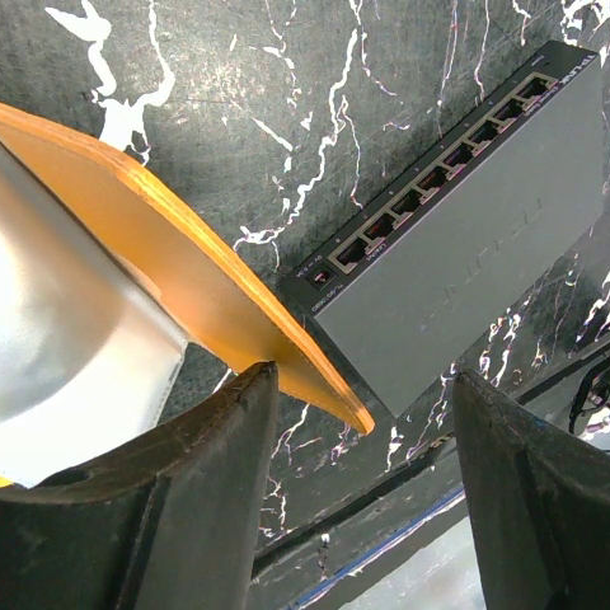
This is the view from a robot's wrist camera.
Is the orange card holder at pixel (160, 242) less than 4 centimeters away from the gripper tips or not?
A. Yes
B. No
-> B
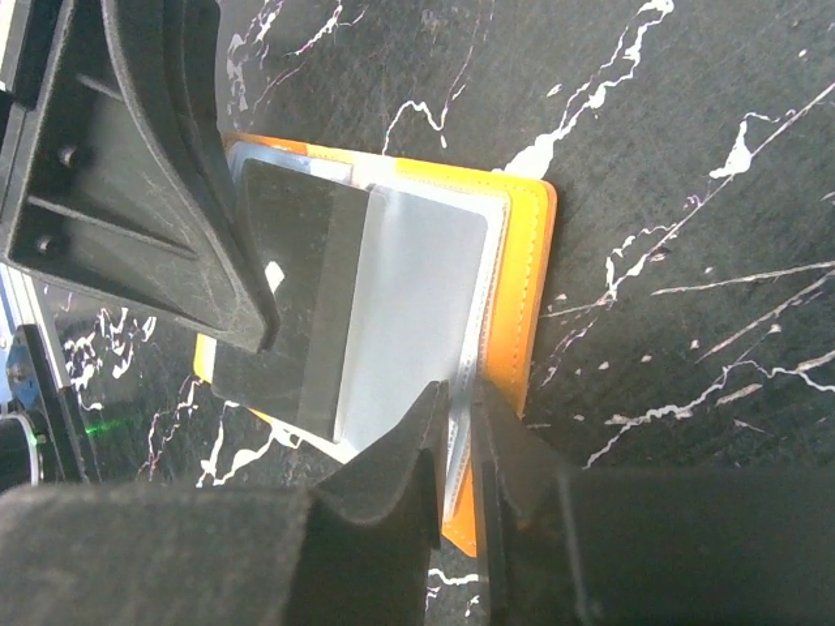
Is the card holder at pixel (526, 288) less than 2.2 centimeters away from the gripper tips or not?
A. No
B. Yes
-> A
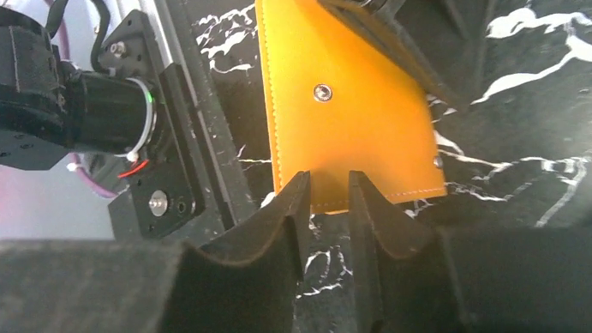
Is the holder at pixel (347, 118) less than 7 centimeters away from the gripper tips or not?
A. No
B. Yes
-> B
